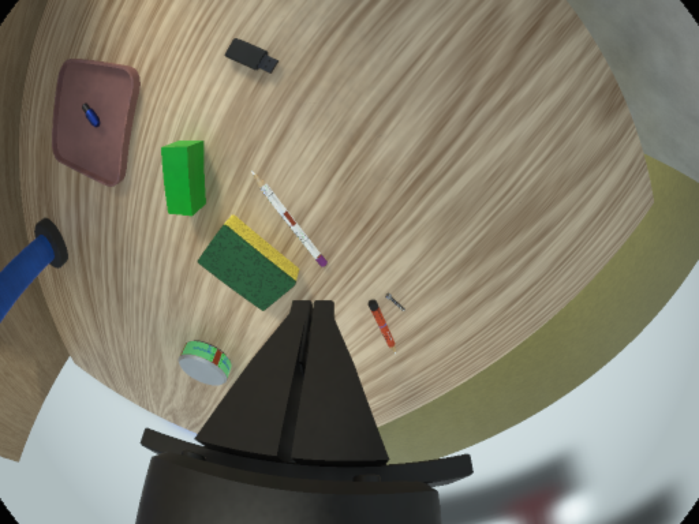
the can at pixel <205, 363> depth (from camera): 32.1 cm
depth at the sponge at pixel <249, 264>: 23.0 cm
depth to the pencil at pixel <290, 221>: 22.7 cm
measured distance the sponge at pixel <249, 264> to the can at pixel <205, 363>: 20.7 cm
